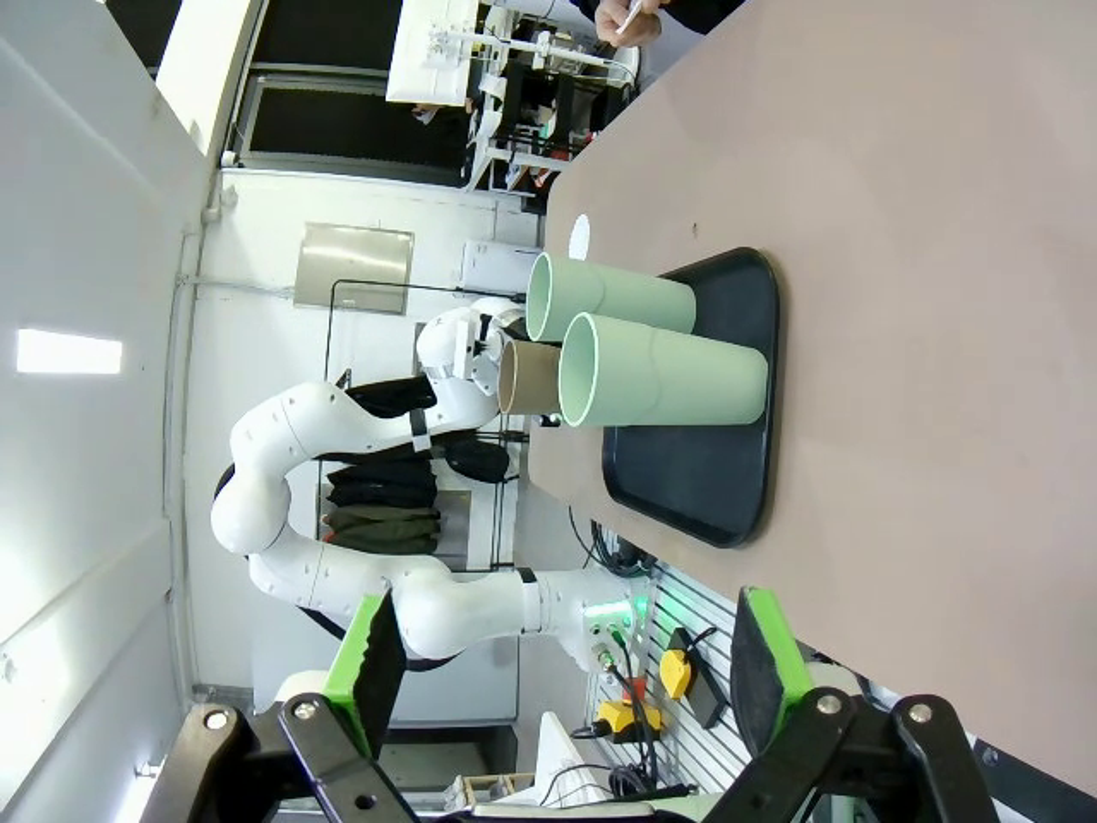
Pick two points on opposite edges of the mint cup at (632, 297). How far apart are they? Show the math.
Real span ≈ 17.0 cm
Endpoints: (528, 297), (695, 297)
Apparent span = 695 - 528 = 167 px
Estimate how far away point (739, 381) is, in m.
0.479
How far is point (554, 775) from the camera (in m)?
1.111
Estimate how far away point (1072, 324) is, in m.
0.233
